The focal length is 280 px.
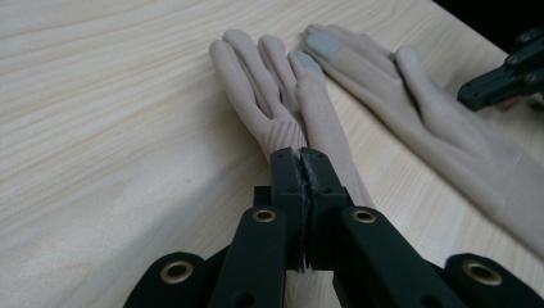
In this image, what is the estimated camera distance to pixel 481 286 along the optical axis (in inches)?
2.06

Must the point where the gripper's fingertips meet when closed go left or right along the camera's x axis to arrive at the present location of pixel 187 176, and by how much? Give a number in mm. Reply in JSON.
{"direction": "left", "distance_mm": 54}

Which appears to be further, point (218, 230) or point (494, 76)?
point (494, 76)

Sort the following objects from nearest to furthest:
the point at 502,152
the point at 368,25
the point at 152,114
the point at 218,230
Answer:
the point at 218,230 → the point at 152,114 → the point at 502,152 → the point at 368,25

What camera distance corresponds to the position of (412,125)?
20.8 centimetres

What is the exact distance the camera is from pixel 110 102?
15.3 centimetres

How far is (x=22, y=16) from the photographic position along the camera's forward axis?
0.17m

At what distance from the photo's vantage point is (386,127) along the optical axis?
212mm

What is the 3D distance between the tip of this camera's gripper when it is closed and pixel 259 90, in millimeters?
60

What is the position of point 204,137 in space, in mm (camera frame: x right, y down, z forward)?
(-39, -9, 160)

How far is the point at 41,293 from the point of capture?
4.15 inches

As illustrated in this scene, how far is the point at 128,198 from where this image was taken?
5.17 inches

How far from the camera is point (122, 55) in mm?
172

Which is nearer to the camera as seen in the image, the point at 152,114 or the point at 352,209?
the point at 352,209

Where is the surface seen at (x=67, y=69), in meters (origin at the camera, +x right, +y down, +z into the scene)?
(-0.116, -0.048, 0.156)

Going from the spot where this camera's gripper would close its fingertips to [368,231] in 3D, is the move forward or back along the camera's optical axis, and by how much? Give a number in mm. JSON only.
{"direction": "back", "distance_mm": 48}

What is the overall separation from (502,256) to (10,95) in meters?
0.30

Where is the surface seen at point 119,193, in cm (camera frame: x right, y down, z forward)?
(-7.2, 1.8, 13.1)

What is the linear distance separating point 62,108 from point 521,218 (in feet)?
0.97

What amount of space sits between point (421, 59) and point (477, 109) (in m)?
0.08

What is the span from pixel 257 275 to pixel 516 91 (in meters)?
0.27

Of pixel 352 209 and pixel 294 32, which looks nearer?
pixel 352 209

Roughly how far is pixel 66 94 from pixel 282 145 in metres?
0.12

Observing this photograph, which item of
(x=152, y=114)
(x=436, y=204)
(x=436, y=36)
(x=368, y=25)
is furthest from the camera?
(x=436, y=36)

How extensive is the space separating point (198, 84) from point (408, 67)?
16.8 cm

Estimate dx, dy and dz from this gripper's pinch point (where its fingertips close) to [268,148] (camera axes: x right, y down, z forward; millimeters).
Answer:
(-11, -10, 10)

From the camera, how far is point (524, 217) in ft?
0.64
